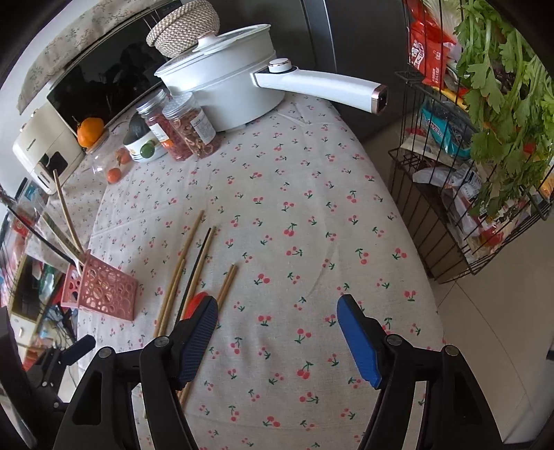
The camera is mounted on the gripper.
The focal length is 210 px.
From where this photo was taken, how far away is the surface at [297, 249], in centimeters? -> About 23.3 cm.
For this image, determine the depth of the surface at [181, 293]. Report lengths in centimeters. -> About 24.5 cm.
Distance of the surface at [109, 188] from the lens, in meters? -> About 0.417 m.
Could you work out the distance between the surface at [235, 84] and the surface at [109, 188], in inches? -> About 16.5 in.
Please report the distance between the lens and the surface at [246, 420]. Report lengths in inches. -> About 6.2 in.
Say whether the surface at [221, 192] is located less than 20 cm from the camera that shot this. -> No.
